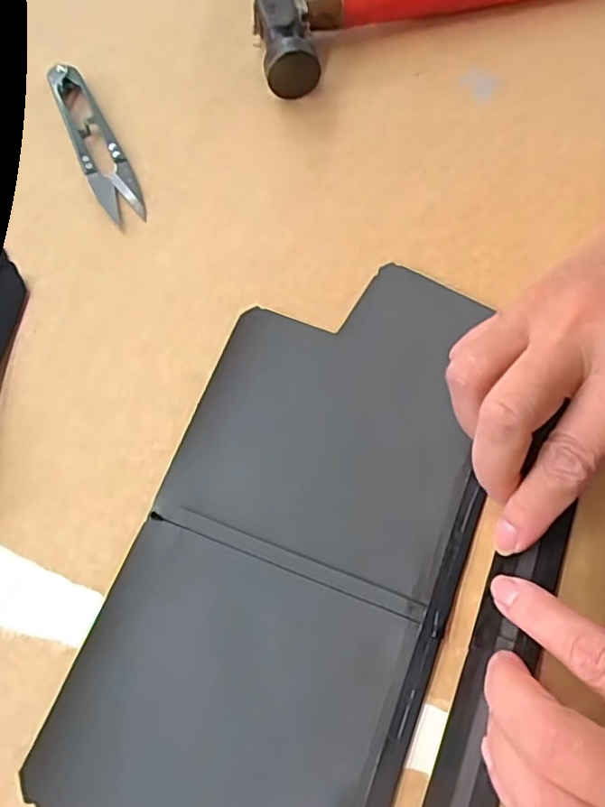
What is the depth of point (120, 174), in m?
0.31
